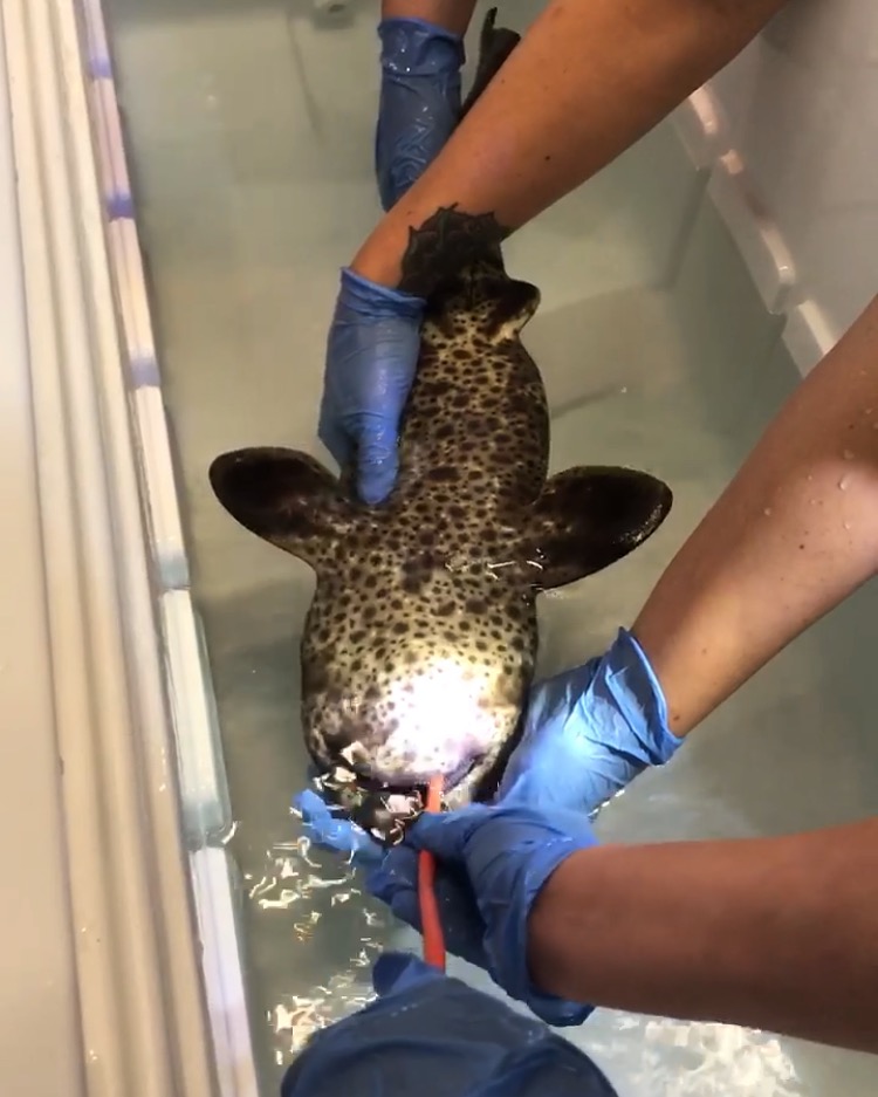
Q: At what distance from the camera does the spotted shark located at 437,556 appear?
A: 105.1 centimeters.
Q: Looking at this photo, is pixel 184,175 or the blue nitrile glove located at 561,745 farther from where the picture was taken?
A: Pixel 184,175.
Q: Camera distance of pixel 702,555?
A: Looks like 101.2 centimeters.
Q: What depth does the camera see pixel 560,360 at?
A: That's 136.0 centimeters.
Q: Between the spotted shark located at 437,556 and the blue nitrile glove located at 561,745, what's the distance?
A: Close to 13.7 centimeters.
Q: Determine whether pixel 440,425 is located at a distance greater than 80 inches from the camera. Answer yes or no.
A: No
